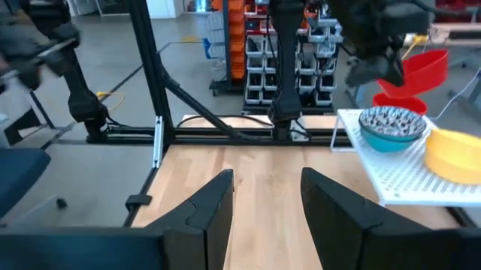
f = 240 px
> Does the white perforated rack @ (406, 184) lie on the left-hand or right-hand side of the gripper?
Right.
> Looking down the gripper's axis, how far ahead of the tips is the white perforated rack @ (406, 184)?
Around 289 mm.
